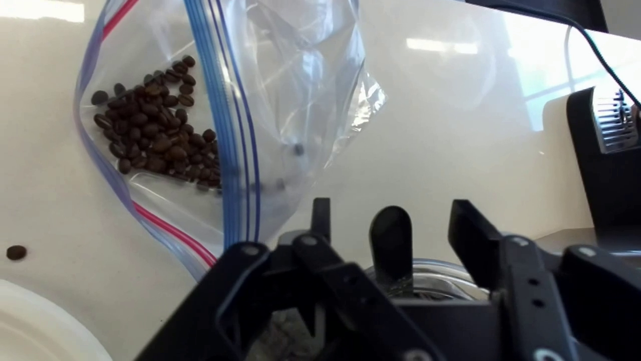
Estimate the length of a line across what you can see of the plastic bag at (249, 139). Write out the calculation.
Actual size ≈ 21.0 cm
Opposite edges: (82, 139), (350, 139)
Size in the image = 350 - 82 = 268 px
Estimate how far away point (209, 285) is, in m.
0.099
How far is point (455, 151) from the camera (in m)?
0.441
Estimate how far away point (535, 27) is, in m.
0.633
